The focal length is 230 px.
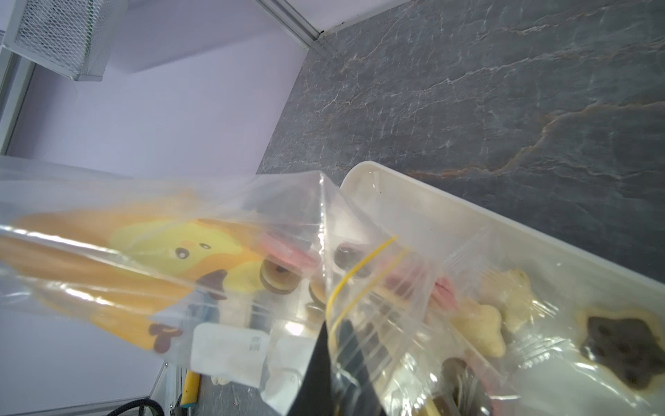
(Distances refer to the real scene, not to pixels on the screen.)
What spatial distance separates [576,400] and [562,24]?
206 millimetres

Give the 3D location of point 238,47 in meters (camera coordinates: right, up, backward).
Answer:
(-0.206, 0.310, -0.501)

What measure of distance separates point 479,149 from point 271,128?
0.49 meters

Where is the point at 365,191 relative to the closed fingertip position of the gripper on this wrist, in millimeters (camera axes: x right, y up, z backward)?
(32, 61, -141)

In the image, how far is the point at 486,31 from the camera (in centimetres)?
19.8

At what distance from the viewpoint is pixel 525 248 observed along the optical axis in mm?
124

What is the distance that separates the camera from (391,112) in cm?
25.7

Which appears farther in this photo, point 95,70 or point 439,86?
point 95,70

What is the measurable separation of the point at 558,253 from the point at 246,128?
0.56 m

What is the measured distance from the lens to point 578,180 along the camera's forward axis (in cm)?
12.8

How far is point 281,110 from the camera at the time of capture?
1.849 ft

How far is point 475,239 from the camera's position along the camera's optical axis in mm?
147

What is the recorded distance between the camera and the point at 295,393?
6.1 cm

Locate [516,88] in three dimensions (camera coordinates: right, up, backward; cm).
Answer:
(13.1, 7.6, -16.7)

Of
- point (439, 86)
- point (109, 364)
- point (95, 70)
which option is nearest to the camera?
point (439, 86)

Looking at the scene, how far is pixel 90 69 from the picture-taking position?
321mm

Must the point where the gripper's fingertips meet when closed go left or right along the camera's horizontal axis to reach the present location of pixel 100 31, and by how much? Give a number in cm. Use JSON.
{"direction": "left", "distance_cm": 31.8}

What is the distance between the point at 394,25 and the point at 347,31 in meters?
0.13

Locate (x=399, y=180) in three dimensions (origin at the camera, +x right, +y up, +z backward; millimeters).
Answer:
(56, 17, -197)

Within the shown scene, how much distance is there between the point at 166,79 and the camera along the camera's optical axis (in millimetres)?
461

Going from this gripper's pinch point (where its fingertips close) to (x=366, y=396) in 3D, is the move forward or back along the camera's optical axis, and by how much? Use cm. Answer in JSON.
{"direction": "back", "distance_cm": 3.6}

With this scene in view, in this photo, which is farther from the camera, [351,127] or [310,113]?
[310,113]

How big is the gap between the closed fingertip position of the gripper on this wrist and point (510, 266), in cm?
10.3

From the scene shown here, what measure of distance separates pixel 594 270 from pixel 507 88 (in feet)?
0.42

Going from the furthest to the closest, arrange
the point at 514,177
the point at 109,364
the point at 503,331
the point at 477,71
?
1. the point at 109,364
2. the point at 477,71
3. the point at 514,177
4. the point at 503,331

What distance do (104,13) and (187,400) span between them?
0.57m

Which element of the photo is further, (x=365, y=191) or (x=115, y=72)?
(x=115, y=72)
